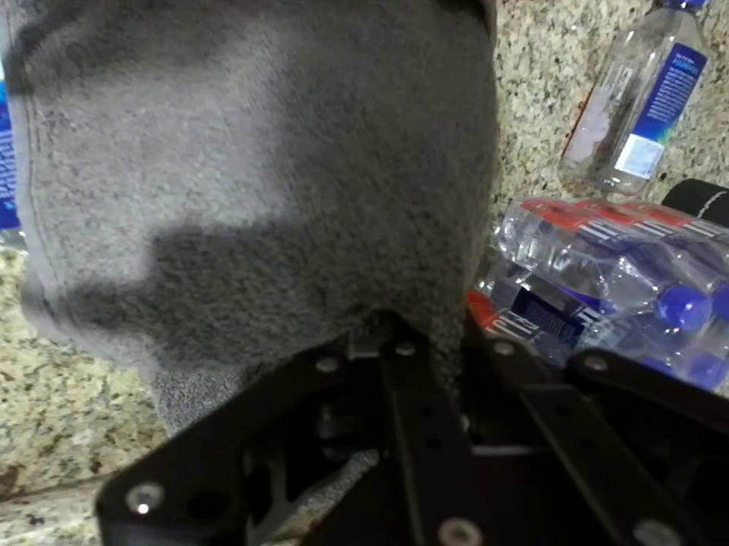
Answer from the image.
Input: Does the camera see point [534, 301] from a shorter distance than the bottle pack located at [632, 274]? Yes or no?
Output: No.
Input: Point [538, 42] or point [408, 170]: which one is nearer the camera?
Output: point [408, 170]
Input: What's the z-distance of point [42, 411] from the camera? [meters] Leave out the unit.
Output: 0.402
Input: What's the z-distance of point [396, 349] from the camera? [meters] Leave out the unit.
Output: 0.129
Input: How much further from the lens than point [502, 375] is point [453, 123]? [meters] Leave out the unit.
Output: 0.039
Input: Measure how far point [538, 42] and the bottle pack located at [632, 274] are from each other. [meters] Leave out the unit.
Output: 0.201
